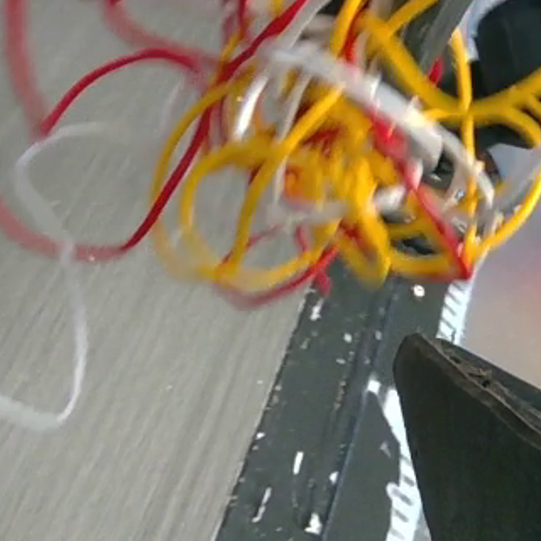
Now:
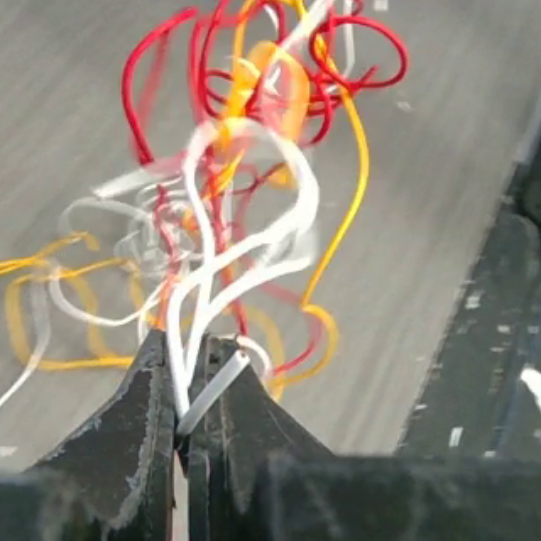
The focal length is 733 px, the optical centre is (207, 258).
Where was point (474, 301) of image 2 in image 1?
[317, 312]
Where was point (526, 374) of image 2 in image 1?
[372, 384]
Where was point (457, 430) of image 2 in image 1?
[299, 455]
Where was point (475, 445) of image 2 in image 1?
[320, 467]
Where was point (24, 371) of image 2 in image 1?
out of view
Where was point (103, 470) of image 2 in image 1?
on the gripper
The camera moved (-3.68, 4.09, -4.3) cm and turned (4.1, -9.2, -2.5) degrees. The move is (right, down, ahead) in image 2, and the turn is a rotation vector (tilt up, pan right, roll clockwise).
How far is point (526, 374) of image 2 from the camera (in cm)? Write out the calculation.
In image 1: (372, 384)
Lens distortion: small
Without the rotation = (372, 384) rotated by (-4.1, 9.2, 2.5) degrees = (498, 457)
Parallax in y = 457 − 374 = 83 px
Pixels from centre = 457 − 258 = 199 px
Depth = (focal length × move down − pixels from centre × move ahead) / parallax = (733 × 4.09 − 199 × (-4.3)) / 83 = (2997.97 − (-855.7)) / 83 = 3853.67 / 83 = 46.4 cm
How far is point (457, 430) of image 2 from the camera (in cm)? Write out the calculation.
In image 1: (299, 455)
Lens distortion: small
Without the rotation = (299, 455) rotated by (-4.1, 9.2, 2.5) degrees = (415, 527)
Parallax in y = 527 − 430 = 97 px
Pixels from centre = 527 − 258 = 269 px
Depth = (focal length × move down − pixels from centre × move ahead) / parallax = (733 × 4.09 − 269 × (-4.3)) / 97 = (2997.97 − (-1156.7)) / 97 = 4154.67 / 97 = 42.8 cm
